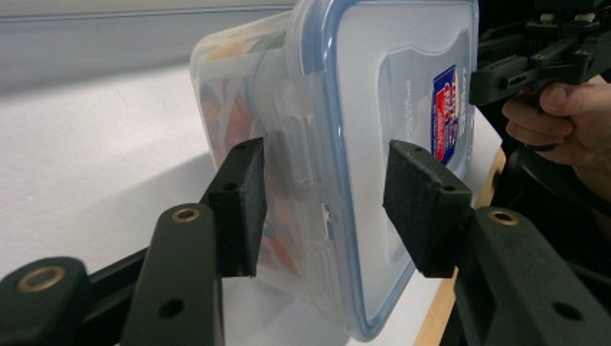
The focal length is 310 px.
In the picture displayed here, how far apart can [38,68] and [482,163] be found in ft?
1.393

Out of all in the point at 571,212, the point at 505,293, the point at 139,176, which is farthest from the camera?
the point at 571,212

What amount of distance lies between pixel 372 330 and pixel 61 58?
0.196 m

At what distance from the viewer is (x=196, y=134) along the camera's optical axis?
0.180m

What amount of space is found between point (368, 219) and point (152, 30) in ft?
0.594

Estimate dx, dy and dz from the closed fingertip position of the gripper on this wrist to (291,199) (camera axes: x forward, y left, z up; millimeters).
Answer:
(3, 15, -8)

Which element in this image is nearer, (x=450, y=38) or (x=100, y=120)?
(x=100, y=120)

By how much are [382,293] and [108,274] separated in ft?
0.369

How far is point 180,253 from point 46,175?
0.347 ft

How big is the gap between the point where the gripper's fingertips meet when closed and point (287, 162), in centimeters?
1.8

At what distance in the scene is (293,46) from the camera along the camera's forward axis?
9.0 centimetres

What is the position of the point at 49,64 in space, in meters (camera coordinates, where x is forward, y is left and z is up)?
(0.152, 0.126, 0.054)

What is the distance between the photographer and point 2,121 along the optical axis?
130 mm

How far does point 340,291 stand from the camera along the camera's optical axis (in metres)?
0.112

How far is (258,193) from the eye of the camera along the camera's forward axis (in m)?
0.100

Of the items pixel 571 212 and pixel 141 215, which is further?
pixel 571 212

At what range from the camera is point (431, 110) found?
7.20 inches

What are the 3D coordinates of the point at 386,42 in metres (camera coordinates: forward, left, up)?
(0.121, -0.032, 0.051)

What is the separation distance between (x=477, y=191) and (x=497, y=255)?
12.70 inches

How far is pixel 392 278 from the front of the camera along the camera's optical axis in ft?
0.503

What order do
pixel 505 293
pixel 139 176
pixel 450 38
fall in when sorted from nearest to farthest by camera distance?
pixel 505 293, pixel 139 176, pixel 450 38

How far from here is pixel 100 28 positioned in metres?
0.178

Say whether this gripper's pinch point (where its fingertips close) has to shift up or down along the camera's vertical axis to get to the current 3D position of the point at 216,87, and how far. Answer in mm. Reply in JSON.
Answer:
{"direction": "up", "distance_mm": 37}

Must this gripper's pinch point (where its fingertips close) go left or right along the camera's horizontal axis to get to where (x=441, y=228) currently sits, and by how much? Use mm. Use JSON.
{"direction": "right", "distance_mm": 25}

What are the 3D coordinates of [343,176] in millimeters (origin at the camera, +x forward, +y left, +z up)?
(97, -12, -1)

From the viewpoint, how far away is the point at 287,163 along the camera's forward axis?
0.108 metres

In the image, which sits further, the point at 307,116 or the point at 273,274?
the point at 273,274
